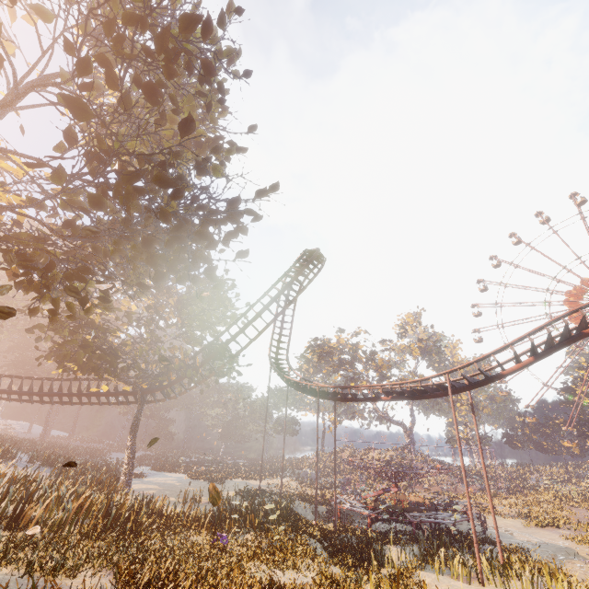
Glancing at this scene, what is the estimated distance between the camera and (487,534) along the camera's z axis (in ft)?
69.7

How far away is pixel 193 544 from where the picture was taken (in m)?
12.6

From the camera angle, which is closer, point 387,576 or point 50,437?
point 387,576

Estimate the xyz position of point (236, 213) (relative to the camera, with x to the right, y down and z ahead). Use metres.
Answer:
(-1.74, -2.39, 8.75)

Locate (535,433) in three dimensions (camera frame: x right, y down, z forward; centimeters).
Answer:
(5700, 3302, 6975)

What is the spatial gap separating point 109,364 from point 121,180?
1836 cm

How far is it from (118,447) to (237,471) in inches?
1666

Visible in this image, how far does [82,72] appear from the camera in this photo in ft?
15.5

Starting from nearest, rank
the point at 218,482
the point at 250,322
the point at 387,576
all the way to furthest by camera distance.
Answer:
the point at 387,576 → the point at 250,322 → the point at 218,482

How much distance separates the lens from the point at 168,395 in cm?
2784

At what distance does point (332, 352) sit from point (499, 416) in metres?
53.2

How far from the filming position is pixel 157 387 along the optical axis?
23172mm

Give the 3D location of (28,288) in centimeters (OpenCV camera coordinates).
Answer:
(-814, -18, 903)

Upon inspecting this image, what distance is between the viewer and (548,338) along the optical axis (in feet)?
50.5

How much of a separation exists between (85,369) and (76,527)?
12.4 m

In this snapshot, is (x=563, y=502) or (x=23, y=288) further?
(x=563, y=502)

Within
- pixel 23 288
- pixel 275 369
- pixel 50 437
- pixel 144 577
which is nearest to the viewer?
pixel 144 577

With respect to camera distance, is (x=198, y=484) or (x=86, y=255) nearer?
(x=86, y=255)

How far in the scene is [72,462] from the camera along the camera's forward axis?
12.3 feet

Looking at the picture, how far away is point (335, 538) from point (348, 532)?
2.39 meters

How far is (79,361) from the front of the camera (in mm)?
20312

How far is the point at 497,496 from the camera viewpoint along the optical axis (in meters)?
42.8

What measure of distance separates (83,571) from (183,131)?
32.3 ft
